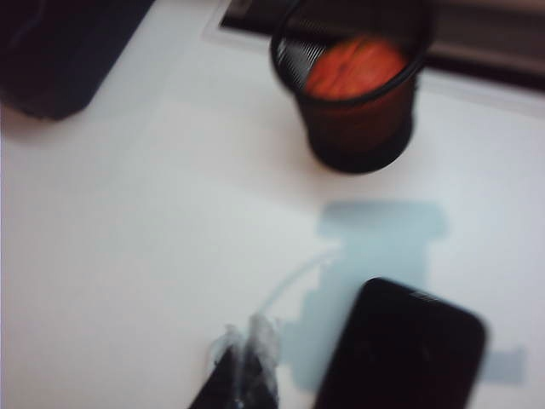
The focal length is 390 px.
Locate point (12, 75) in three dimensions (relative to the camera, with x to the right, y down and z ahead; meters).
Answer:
(-0.234, -0.113, 0.341)

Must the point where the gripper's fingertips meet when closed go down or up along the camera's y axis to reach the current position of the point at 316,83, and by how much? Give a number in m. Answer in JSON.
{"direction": "up", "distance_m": 0.114}

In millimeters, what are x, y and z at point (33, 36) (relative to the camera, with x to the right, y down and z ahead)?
(-209, -143, 331)

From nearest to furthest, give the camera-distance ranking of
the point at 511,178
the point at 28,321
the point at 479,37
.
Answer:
the point at 511,178
the point at 479,37
the point at 28,321

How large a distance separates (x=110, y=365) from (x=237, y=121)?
0.735ft

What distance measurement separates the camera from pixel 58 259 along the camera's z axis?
13.82 inches

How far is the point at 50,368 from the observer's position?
0.317 meters

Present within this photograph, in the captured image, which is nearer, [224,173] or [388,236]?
[388,236]

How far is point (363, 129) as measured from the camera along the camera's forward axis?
25.7 cm

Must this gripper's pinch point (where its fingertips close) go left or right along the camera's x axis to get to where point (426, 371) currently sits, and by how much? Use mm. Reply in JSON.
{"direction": "right", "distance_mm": 99}

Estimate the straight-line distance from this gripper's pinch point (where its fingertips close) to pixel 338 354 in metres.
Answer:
0.175

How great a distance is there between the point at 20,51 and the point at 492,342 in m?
0.421

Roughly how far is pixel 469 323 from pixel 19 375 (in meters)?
0.351

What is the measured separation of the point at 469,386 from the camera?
0.227 meters

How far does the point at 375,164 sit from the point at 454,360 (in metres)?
0.140

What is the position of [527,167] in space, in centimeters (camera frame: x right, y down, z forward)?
(17.0, -2.4, 26.5)

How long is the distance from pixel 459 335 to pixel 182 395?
7.61 inches

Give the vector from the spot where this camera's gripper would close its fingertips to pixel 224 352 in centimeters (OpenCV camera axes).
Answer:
(-2.9, 7.1, 18.5)

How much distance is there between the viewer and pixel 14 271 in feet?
1.184

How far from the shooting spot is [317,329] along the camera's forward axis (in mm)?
271

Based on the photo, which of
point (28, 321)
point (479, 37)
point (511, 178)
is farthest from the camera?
point (28, 321)

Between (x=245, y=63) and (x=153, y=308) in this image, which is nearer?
(x=153, y=308)

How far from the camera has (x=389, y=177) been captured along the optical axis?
0.951ft

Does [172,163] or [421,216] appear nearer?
[421,216]

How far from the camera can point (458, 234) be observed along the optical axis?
0.265 metres

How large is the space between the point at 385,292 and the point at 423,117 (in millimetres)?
137

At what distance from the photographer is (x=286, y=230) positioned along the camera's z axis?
0.983ft
